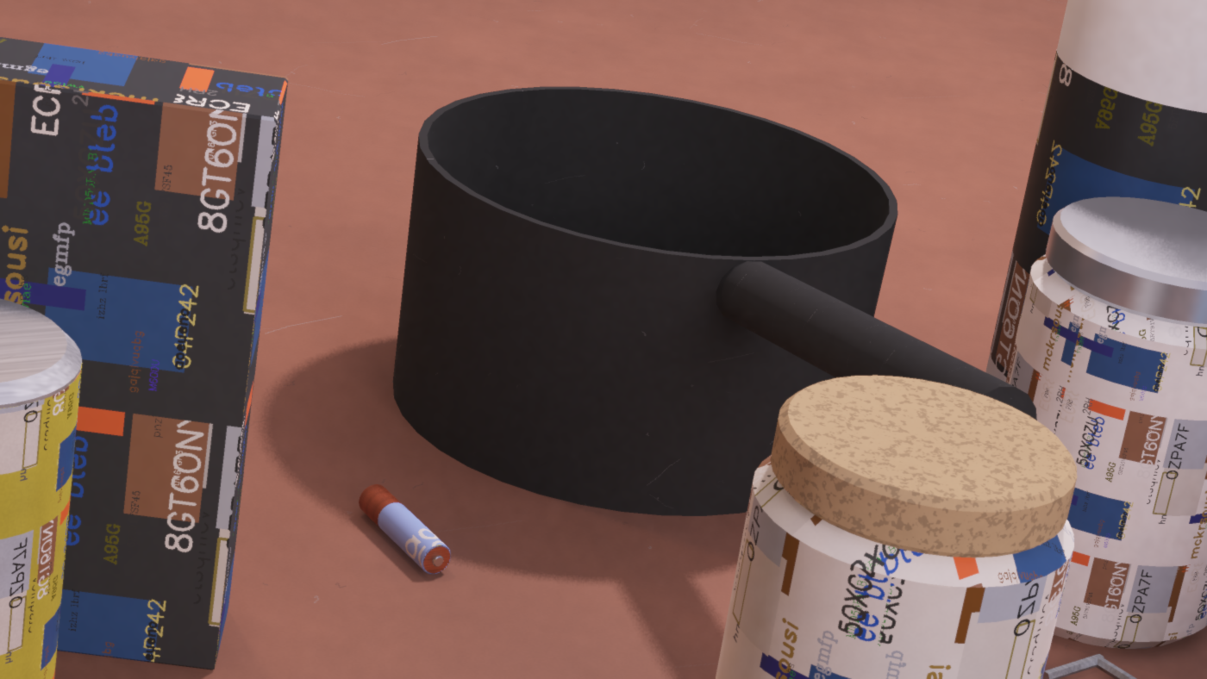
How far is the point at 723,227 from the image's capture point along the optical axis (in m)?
1.083

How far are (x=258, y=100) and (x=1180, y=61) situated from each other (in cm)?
33.5

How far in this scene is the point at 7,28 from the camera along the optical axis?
1335 mm

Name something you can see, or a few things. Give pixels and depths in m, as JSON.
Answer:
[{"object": "pot", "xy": [635, 327], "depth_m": 0.930}, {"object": "jar", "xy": [901, 538], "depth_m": 0.659}]

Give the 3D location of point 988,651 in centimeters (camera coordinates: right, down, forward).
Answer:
(9.1, 7.4, 67.0)

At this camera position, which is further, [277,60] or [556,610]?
[277,60]

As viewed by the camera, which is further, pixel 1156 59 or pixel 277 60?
pixel 277 60

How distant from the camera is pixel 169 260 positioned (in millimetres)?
770

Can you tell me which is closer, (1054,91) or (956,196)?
(1054,91)

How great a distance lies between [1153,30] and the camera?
94.2 centimetres

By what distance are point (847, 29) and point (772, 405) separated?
2.076 feet

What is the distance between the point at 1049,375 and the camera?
895mm

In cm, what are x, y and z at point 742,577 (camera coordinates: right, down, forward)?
(3.4, 5.8, 69.4)

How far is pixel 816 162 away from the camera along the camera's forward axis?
1.053 m

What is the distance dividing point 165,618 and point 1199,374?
0.323 meters

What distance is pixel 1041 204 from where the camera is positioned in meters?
0.990

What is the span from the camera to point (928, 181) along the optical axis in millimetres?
1333

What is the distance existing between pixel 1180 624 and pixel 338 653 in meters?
0.275
